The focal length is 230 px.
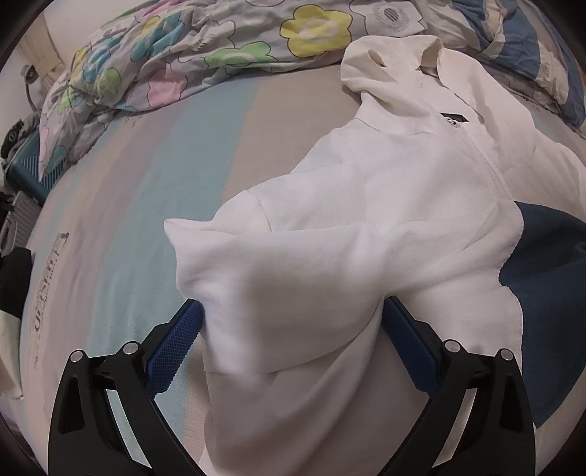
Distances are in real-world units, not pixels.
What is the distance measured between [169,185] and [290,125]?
0.514 ft

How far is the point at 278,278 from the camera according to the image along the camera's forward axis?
100mm

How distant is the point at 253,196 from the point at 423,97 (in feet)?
0.939

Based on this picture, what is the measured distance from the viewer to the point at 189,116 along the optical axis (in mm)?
317

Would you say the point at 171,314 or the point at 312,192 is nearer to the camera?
the point at 312,192

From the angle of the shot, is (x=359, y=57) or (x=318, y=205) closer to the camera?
(x=318, y=205)

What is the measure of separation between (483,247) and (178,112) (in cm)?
48.5

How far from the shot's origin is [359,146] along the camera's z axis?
16.0 cm

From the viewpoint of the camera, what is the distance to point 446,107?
0.665 feet

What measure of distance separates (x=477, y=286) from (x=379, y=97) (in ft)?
0.682

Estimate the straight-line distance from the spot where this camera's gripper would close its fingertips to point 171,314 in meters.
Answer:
0.094

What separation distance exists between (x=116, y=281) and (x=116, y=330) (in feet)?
0.171

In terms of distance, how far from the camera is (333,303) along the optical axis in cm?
10.4

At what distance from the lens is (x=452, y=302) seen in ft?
0.328

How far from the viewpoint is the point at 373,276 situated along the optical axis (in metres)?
0.107

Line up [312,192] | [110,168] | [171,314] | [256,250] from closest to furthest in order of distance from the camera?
1. [256,250]
2. [312,192]
3. [171,314]
4. [110,168]

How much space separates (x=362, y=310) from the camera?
0.106 metres

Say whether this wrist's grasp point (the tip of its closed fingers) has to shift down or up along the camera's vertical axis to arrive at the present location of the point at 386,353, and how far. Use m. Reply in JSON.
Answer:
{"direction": "down", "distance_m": 0.026}

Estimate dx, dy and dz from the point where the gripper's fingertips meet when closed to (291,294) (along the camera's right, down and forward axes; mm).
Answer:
(0, -10, -29)

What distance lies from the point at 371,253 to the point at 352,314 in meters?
0.032

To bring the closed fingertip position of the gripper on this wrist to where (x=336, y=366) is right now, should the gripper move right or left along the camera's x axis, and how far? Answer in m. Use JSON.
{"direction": "right", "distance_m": 0.024}

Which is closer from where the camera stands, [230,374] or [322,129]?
[230,374]

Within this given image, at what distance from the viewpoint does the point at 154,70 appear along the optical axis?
32.8cm

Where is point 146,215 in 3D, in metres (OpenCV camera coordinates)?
(-0.160, -0.029, 0.213)

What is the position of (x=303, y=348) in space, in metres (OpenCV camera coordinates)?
(0.007, 0.054, 0.106)

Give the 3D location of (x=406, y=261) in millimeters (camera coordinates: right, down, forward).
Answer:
(62, 11, 111)

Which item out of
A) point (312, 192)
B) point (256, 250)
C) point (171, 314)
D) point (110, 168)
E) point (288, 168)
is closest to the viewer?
point (256, 250)
